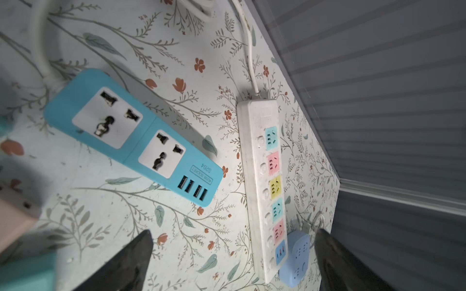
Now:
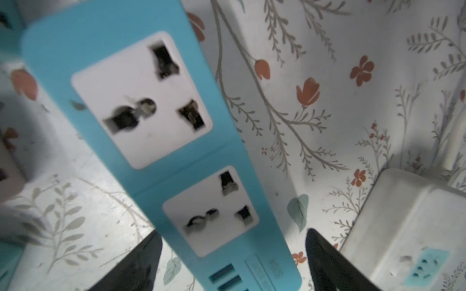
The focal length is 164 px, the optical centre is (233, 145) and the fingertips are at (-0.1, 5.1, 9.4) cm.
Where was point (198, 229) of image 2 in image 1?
[160, 165]
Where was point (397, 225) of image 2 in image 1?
[249, 125]
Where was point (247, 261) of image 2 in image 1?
[191, 170]
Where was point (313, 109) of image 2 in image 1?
[187, 92]
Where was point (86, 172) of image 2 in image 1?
[77, 182]
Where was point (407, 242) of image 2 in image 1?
[255, 130]
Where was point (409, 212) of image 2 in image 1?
[249, 117]
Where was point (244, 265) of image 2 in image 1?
[190, 173]
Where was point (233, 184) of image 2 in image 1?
[165, 138]
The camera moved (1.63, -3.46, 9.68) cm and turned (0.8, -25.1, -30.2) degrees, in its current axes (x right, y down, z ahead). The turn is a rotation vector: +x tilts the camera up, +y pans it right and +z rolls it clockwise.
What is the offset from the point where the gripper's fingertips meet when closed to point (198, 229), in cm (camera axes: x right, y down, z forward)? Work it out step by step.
Same point in image 1: (160, 165)
Lens distortion: small
Without the rotation = (160, 165) rotated by (-0.8, 25.1, 30.2) degrees = (233, 147)
Parallax in y = 147 - 229 = -82 px
Pixels from centre = 147 - 145 = 2 px
Depth = (focal length * move down - pixels from centre * move ahead) / parallax = (164 * (-3.46) - 2 * 9.68) / (-82) = (-567.44 - 19.36) / (-82) = -586.8 / (-82) = 7.2 cm
Right of the camera: about -1.5 cm
Down from the camera: about 3.4 cm
Offset = (right, down, depth) - fingertips = (-1.5, 3.4, 7.2) - (-0.1, 5.1, 9.4) = (-1.4, -1.7, -2.2) cm
Between the fingers? no
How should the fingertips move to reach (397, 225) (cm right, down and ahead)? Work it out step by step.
Same point in image 1: (249, 125)
Lens distortion: small, but non-square pixels can throw off triangulation
Depth: about 11.3 cm
Right of the camera: about 11.4 cm
Down from the camera: about 5.2 cm
Offset = (right, down, depth) - fingertips = (11.4, 5.2, 11.3) - (-0.1, 5.1, 9.4) = (11.5, 0.1, 1.9) cm
Between the fingers? no
